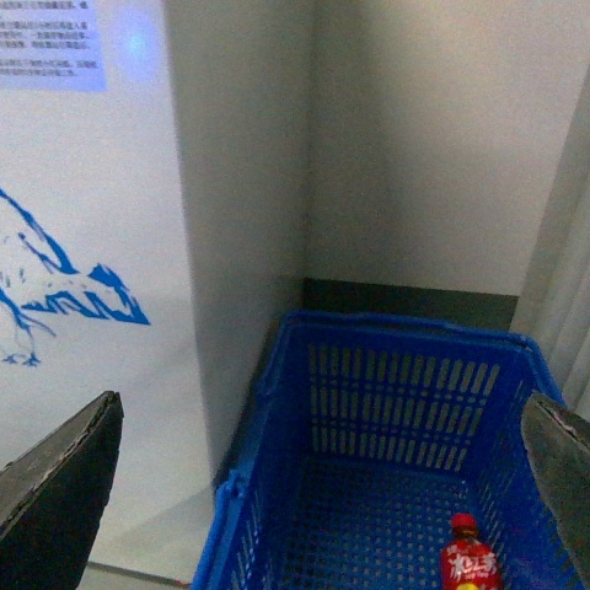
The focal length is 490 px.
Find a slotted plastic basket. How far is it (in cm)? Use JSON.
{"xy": [401, 393], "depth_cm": 68.9}
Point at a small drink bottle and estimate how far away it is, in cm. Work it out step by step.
Location: (473, 564)
Opposite edges: (441, 551), (492, 551)
Span in pixels = 492 - 441 = 51 px
Actual span ≈ 6.0 cm
Distance from the camera = focal length × actual span / span in pixels = 490 × 6.0 / 51 = 57.6 cm
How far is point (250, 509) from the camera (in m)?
0.46
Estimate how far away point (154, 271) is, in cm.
32.7
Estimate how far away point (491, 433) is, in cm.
65.9
